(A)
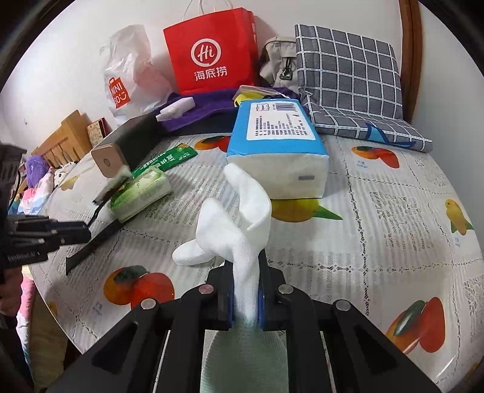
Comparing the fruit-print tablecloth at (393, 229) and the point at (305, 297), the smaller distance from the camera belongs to the point at (305, 297).
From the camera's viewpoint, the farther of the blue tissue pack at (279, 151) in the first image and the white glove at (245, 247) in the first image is the blue tissue pack.
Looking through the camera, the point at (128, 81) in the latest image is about 35 centimeters away.
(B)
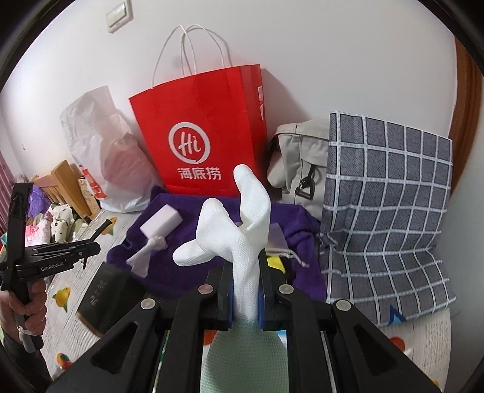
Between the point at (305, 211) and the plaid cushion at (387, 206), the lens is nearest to the plaid cushion at (387, 206).
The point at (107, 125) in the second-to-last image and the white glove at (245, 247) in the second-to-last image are 102 centimeters apart.
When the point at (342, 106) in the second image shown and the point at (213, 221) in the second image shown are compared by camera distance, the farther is the point at (342, 106) in the second image shown.
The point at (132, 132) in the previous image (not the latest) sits 25 centimeters from the camera.
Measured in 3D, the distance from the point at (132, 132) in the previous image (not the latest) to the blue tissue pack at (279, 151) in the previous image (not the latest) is 25 centimeters.
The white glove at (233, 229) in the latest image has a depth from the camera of 10 centimeters.
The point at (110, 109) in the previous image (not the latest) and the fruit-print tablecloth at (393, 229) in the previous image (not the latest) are 77 centimeters apart.
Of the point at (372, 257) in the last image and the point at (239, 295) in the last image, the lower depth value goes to the point at (239, 295) in the last image.
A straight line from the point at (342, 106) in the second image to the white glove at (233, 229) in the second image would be 34 centimeters long.
